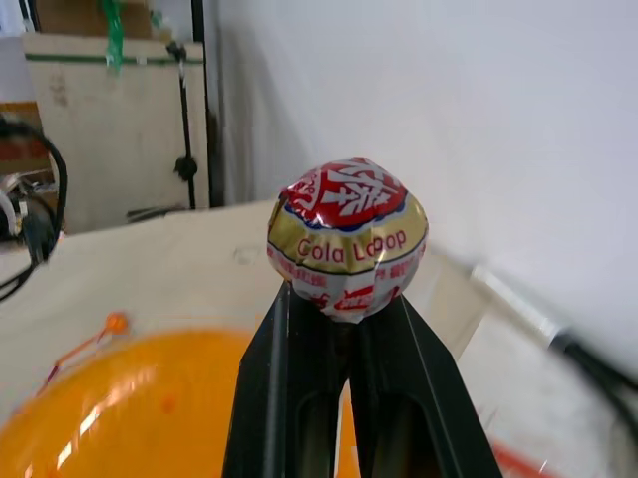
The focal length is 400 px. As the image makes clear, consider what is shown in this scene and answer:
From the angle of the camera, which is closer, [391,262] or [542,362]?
[391,262]

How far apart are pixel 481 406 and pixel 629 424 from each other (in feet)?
0.466

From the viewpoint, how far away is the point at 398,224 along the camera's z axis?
0.212 ft

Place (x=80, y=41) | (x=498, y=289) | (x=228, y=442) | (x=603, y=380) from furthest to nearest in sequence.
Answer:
(x=80, y=41), (x=498, y=289), (x=603, y=380), (x=228, y=442)

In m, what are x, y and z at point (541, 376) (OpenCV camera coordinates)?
(0.259, 0.158, 0.439)

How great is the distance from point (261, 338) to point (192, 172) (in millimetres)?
1090

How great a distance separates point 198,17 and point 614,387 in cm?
126.8

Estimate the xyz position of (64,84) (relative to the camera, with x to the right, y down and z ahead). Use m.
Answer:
(-0.578, -0.357, 0.910)

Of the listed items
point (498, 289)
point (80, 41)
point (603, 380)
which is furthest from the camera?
point (80, 41)

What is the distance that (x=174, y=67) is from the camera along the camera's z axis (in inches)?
38.80

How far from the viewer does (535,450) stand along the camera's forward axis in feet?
1.172

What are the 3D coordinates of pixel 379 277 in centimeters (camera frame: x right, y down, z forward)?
(1.1, 0.7, 6.4)

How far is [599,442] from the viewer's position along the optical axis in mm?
371

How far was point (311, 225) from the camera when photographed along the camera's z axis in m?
0.065

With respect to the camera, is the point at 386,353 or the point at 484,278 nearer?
the point at 386,353

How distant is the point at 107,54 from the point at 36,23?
17.0cm

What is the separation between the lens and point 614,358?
48.4 cm

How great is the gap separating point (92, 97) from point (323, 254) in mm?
1085

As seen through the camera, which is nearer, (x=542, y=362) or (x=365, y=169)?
(x=365, y=169)

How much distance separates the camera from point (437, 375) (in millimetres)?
62

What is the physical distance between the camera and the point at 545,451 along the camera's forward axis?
1.171ft

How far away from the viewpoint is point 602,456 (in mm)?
359
